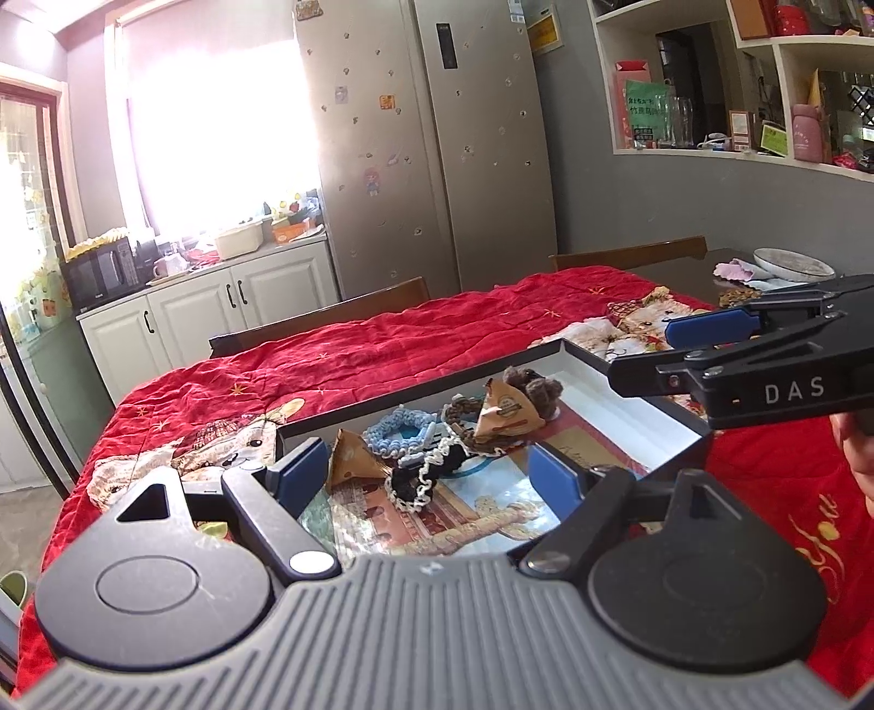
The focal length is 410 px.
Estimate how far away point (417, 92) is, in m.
1.272
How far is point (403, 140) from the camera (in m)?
1.329
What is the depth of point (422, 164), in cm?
138.2
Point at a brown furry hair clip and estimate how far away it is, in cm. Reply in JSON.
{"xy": [544, 390], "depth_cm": 34.6}
